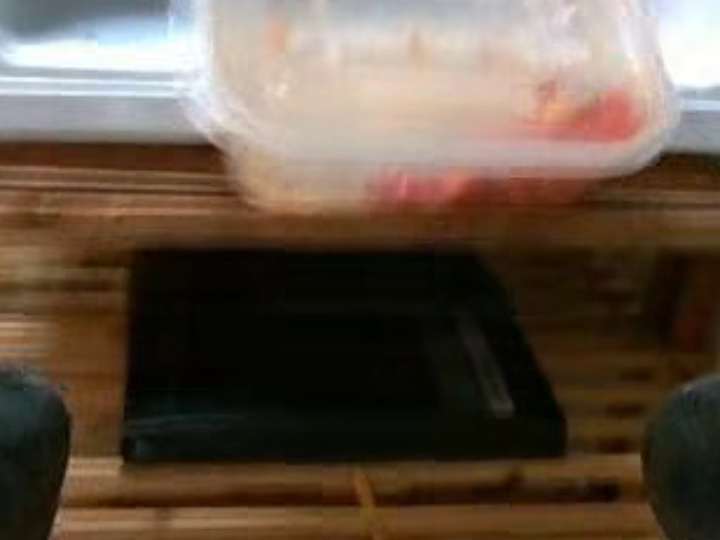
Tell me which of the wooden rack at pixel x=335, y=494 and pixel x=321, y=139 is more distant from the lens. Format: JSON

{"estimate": "wooden rack at pixel x=335, y=494"}

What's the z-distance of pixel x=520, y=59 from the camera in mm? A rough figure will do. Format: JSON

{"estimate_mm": 372}

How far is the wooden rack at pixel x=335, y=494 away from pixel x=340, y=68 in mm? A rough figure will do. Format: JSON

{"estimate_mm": 276}

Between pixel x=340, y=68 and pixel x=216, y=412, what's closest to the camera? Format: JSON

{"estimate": "pixel x=340, y=68"}

